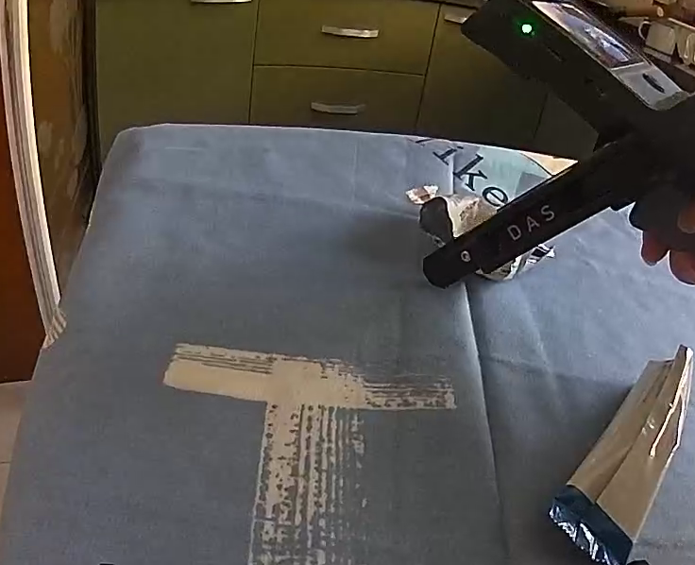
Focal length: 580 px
> Depth to the point at (x=426, y=25), please. A rough figure will do.
~146 cm
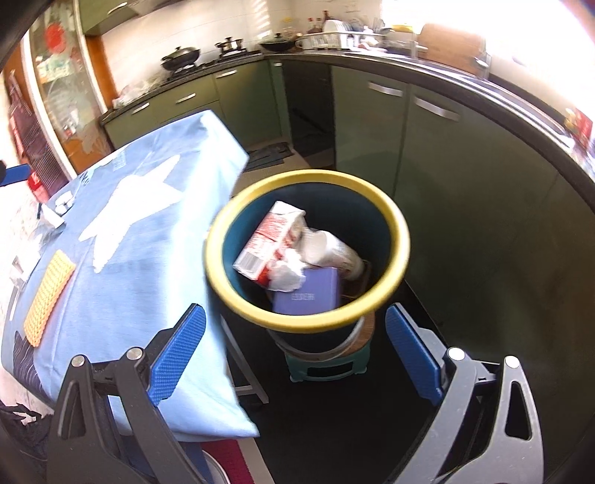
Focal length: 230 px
> Depth to the point at (x=294, y=138), please. A rough figure will do.
~144 cm
